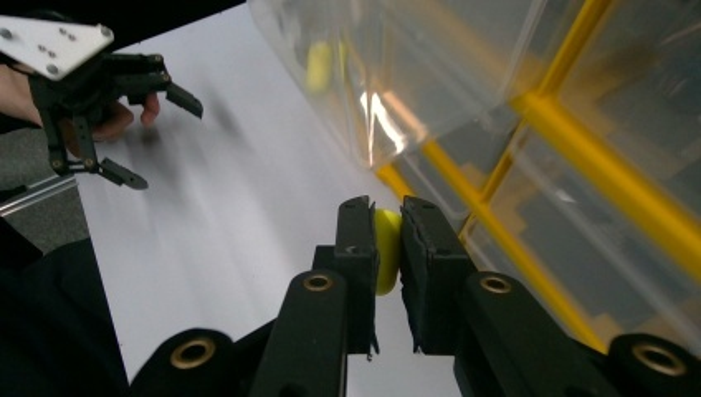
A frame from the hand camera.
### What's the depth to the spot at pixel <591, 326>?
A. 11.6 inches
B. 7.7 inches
B

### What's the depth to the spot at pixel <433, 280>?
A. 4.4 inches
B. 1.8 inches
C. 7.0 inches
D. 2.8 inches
D

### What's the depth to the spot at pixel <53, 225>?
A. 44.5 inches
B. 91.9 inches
A

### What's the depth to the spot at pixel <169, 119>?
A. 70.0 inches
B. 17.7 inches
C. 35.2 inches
B

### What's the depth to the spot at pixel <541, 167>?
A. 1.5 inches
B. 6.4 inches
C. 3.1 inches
B

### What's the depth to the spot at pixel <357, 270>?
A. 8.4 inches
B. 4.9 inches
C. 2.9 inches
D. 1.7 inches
C

